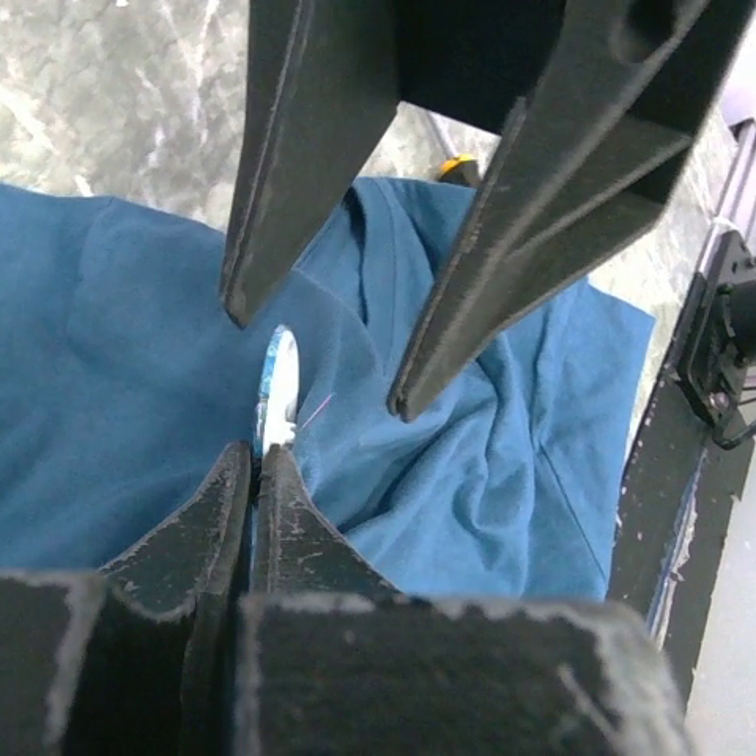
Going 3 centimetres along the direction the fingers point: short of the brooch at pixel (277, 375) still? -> Nope.
